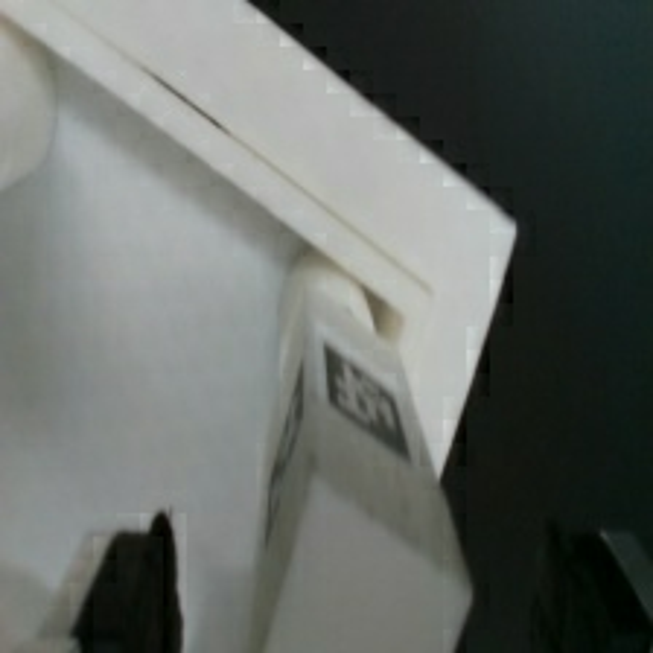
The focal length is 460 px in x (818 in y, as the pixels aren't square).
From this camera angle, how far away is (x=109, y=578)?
72mm

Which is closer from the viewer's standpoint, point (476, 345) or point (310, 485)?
point (310, 485)

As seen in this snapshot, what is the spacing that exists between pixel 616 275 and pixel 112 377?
7.80 inches

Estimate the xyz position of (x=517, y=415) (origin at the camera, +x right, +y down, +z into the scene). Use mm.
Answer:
(78, 22, 193)

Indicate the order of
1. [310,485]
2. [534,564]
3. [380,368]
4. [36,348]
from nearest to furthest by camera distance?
1. [310,485]
2. [380,368]
3. [36,348]
4. [534,564]

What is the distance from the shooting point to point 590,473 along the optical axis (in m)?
0.201

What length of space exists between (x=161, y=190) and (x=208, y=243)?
19 millimetres

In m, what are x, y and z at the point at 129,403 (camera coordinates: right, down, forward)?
(-0.077, 0.018, 0.177)

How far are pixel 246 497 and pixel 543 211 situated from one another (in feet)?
0.435

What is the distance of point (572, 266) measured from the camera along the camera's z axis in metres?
0.183

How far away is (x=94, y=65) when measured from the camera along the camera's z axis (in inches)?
5.19

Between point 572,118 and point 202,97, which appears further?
point 572,118

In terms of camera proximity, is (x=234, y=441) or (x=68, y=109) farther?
(x=234, y=441)

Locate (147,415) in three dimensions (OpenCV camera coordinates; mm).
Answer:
(-71, 20, 178)

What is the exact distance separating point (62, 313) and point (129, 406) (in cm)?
3.0

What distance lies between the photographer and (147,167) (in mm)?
162

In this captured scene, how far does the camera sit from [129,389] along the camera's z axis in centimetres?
17.6

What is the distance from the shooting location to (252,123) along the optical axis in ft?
0.448

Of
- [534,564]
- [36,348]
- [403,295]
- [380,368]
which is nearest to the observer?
[380,368]

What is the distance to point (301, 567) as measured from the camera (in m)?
0.076

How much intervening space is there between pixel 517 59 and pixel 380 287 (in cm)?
7.1

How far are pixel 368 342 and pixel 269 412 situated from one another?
0.062 meters

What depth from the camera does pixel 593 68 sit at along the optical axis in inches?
6.65
